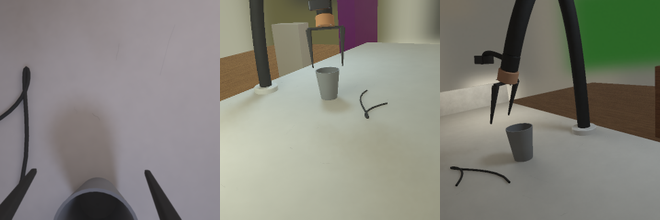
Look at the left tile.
Input: How far does the camera sit from the cup, in inches? Tell me briefly.
Output: From the lens, the cup is about 10.4 inches away.
Input: How much left-right adjustment before the fingers are lined up with the cup, in inches? Tell me briefly.
Output: The side offset from the fingertips to the cup works out to 0.1 inches right.
